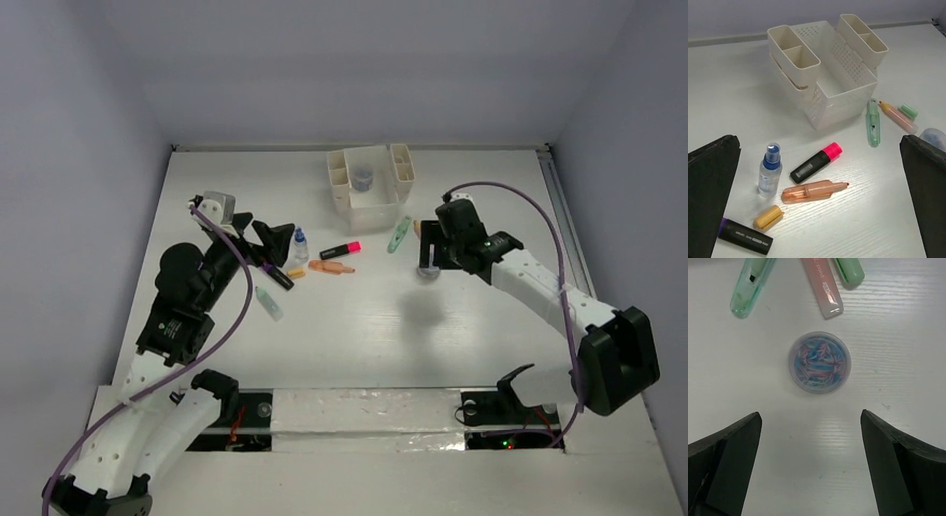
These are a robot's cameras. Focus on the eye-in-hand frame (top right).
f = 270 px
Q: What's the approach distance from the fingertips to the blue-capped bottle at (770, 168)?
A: 9.0 centimeters
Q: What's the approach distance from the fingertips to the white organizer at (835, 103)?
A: 24.3 centimeters
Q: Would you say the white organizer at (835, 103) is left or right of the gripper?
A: right
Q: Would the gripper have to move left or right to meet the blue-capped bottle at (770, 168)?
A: left
